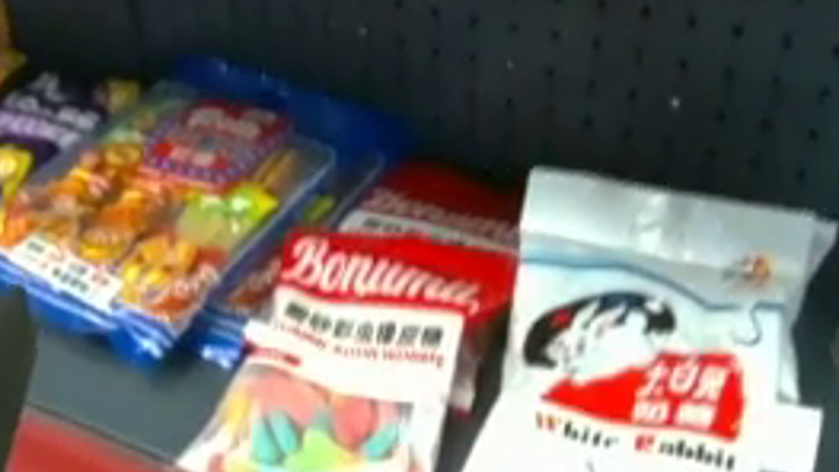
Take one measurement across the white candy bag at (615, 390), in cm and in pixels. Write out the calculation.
True size: about 13.7 cm
Opposite edges: (504, 371), (803, 422)
Size in pixels = sqrt((803 - 504)^2 + (422 - 371)^2) = 303 px
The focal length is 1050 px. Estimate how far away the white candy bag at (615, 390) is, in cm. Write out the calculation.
Distance from the camera = focal length * true size / size in pixels = 1050 * 13.7 / 303 = 47.5 cm
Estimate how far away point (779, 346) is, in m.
0.502
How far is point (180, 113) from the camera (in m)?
0.669
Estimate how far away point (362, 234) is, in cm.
57.1
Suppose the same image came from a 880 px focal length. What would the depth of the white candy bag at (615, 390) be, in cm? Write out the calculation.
Distance from the camera = focal length * true size / size in pixels = 880 * 13.7 / 303 = 39.8 cm
